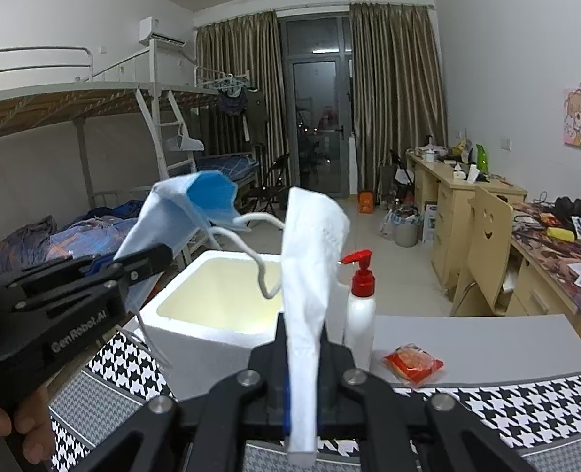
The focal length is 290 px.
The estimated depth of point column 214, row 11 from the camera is 320.2 cm.
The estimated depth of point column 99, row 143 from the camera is 223.5 cm.
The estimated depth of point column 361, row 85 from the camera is 322.0 cm.
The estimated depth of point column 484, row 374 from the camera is 32.9 cm.
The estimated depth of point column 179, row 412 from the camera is 6.6 cm.
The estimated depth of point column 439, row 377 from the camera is 34.6 cm.
